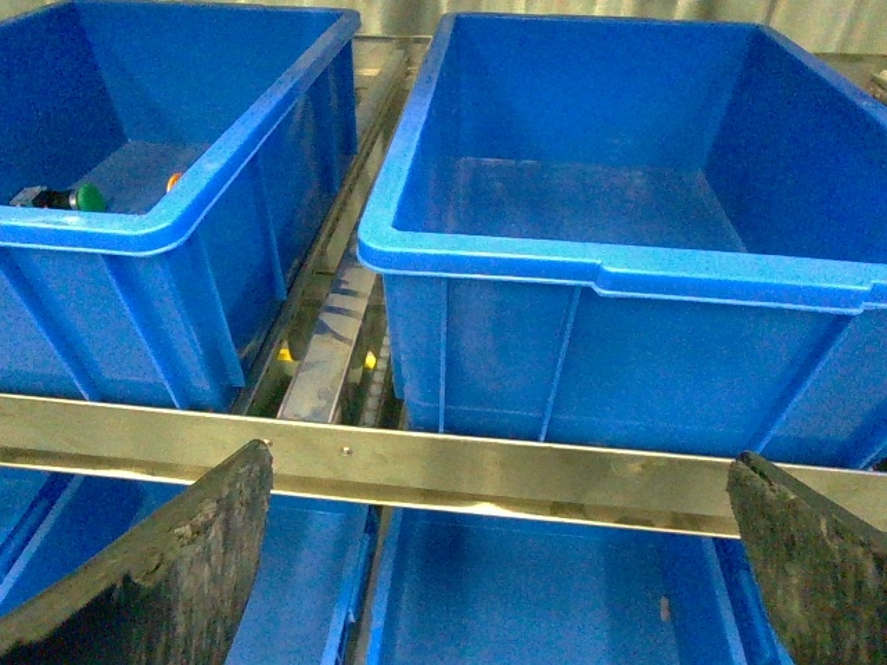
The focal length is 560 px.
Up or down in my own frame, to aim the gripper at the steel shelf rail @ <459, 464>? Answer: Down.
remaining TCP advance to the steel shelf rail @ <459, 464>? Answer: About 186 mm.
